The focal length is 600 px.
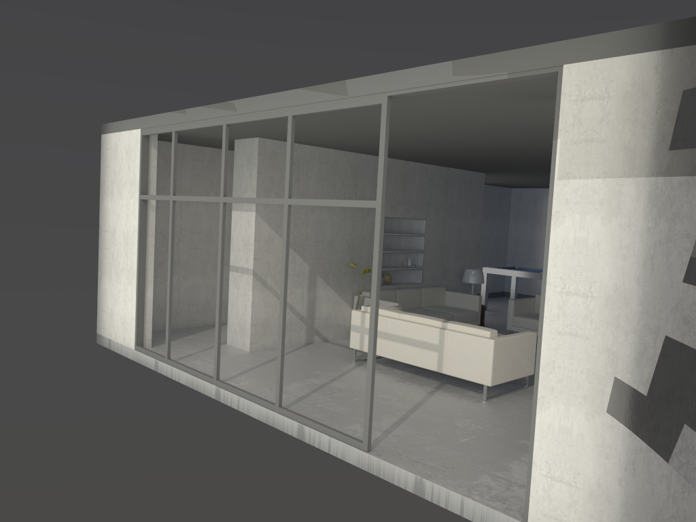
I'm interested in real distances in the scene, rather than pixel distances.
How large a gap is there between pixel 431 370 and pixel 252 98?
10.3 ft

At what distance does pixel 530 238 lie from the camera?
44.2 feet

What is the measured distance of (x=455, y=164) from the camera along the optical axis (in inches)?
347

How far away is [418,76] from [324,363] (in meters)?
3.78

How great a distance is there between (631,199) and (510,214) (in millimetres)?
11191

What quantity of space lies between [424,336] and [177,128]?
329 cm

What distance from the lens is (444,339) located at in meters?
5.94

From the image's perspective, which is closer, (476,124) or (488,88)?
(488,88)

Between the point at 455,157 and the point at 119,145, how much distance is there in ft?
13.7

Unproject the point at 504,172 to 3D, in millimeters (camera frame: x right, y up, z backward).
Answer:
(2533, 1434, -9747)

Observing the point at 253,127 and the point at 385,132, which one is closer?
the point at 385,132

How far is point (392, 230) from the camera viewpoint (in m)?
8.97

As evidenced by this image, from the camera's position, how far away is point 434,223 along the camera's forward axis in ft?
30.5

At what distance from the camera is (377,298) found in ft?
13.7

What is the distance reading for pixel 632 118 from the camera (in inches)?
115

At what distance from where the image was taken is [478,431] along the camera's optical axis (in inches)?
188

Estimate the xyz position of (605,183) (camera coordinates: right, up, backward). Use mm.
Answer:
(1284, 389, -3009)

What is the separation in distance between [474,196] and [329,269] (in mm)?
3370

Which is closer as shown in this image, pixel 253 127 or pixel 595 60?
pixel 595 60

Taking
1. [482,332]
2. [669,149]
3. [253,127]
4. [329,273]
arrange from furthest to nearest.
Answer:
[329,273]
[253,127]
[482,332]
[669,149]

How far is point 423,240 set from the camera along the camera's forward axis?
918 centimetres

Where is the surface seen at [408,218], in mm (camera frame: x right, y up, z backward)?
(884, 624, -8856)

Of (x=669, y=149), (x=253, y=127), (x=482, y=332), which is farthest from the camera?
(x=253, y=127)
